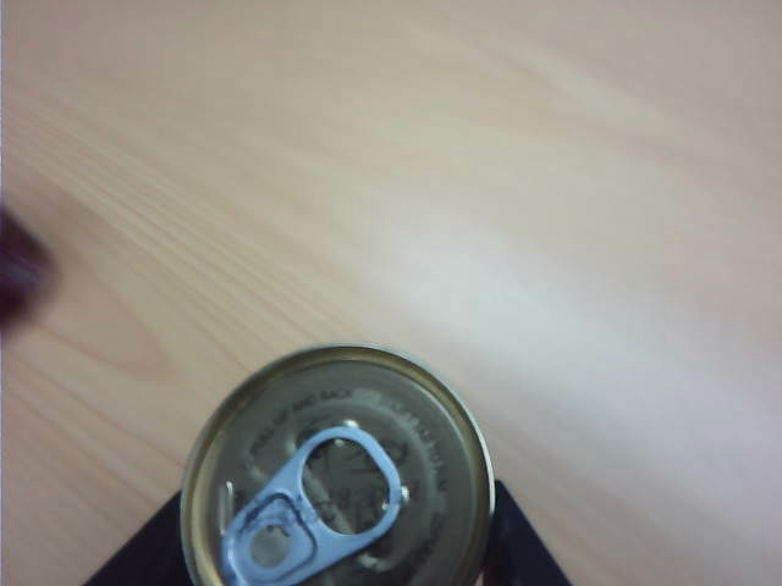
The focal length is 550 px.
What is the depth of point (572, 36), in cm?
29.2
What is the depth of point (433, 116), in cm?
26.8
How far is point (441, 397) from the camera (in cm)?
10.3
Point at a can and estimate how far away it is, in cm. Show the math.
Position in the image: (417, 442)
Endpoints: (188, 465), (490, 465)
Apparent size = 490 - 188 = 302 px
Real size ~ 5.3 cm
Distance = focal length * real size / apparent size = 550 * 5.3 / 302 = 9.7 cm
